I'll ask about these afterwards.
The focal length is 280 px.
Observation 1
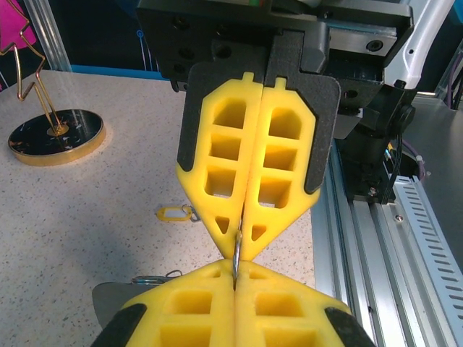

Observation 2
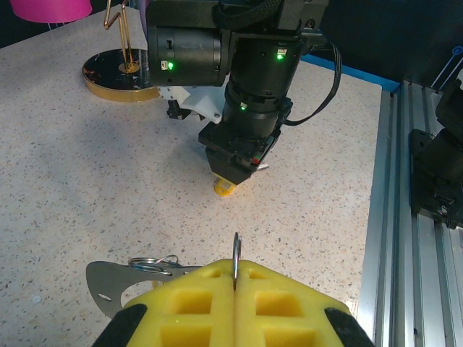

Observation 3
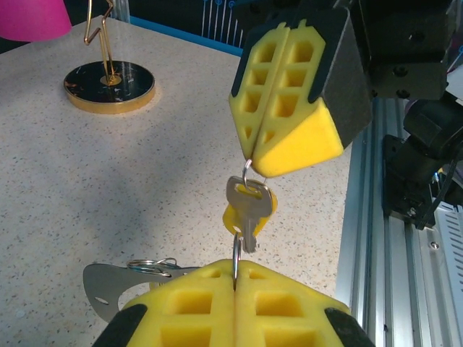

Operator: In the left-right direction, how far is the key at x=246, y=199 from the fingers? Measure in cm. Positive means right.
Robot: 0.4
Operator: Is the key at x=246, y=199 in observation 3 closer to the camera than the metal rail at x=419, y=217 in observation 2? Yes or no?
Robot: yes
